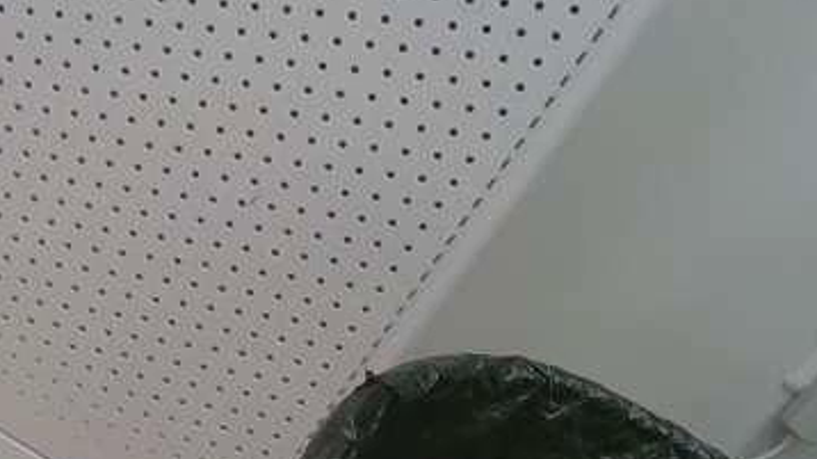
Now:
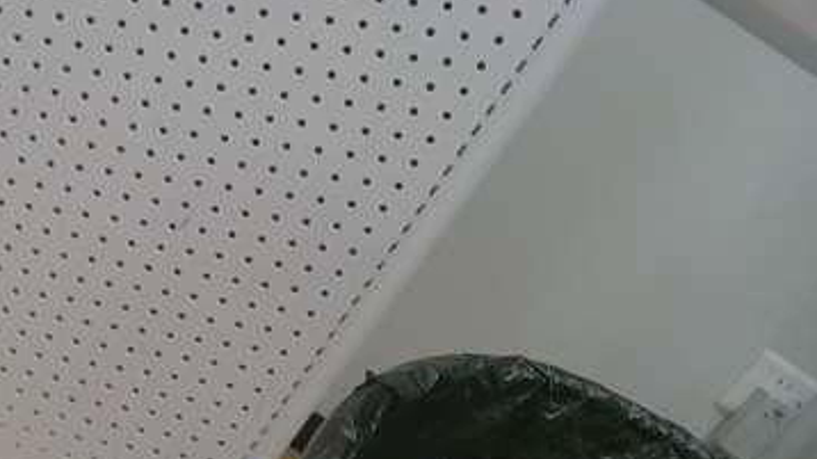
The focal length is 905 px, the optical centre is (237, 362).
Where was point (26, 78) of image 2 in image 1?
[96, 57]
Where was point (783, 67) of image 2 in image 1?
out of view
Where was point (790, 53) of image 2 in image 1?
out of view
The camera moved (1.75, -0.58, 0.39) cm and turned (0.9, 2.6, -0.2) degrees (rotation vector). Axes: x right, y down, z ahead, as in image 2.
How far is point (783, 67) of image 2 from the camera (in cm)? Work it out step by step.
Same point in image 1: out of view, so can't triangulate
Depth ≈ 94.0 cm
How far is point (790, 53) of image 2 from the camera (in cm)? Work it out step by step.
Same point in image 1: out of view, so can't triangulate
Depth ≈ 93.5 cm
